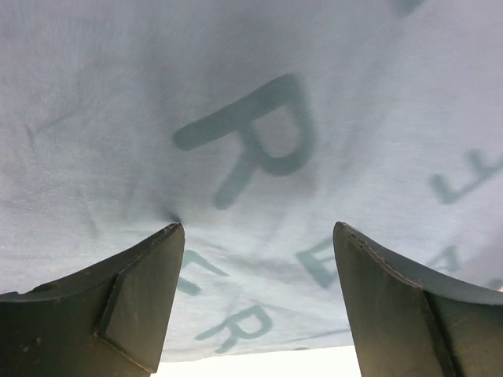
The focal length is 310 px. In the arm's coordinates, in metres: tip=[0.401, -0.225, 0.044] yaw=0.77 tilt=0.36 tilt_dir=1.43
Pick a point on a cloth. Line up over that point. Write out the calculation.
Cloth: pixel (257, 123)
Spot straight below the gripper: (248, 206)
Offset right in the image: about 0.005 m
Offset up in the image: about 0.048 m
Image right, in the arm's axes = (cos(yaw), sin(yaw)) = (cos(0.77), sin(0.77)) = (0.718, 0.696)
Image up, in the arm's axes = (-sin(yaw), cos(yaw)) = (-0.696, 0.718)
Move = offset right * image right + offset up * image up = 0.005 * (0.718, 0.696) + 0.048 * (-0.696, 0.718) = (-0.030, 0.038) m
New position = tip + move = (0.401, -0.225) + (-0.030, 0.038) = (0.371, -0.187) m
Distance to move = sqrt((-0.030)^2 + 0.038^2) = 0.048 m
Lined up before the move (within 0.02 m)? 0.048 >= 0.02, so no
